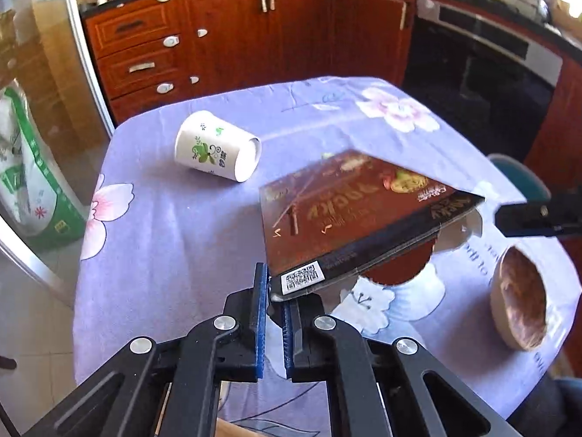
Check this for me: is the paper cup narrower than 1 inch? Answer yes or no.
No
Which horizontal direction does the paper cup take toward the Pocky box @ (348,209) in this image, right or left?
Right
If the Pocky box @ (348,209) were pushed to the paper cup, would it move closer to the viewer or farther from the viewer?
Farther
